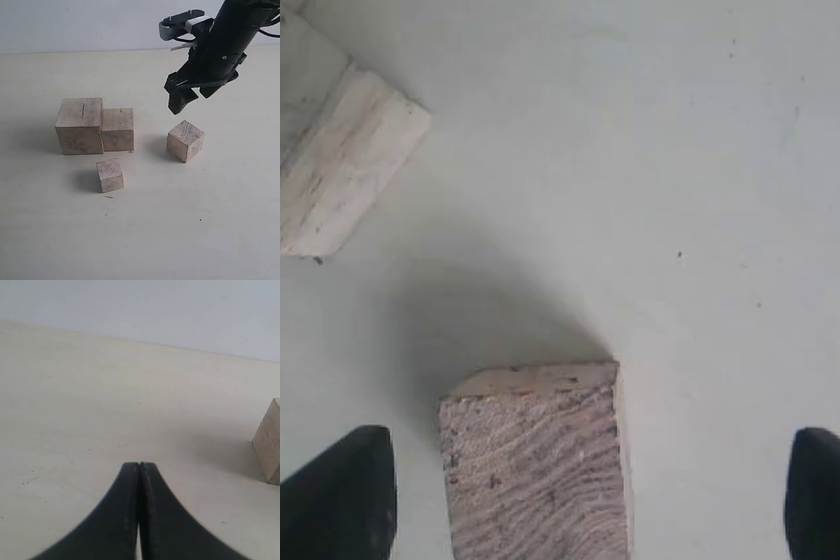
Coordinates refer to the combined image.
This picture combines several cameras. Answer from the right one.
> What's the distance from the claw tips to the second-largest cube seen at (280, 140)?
4.7 inches
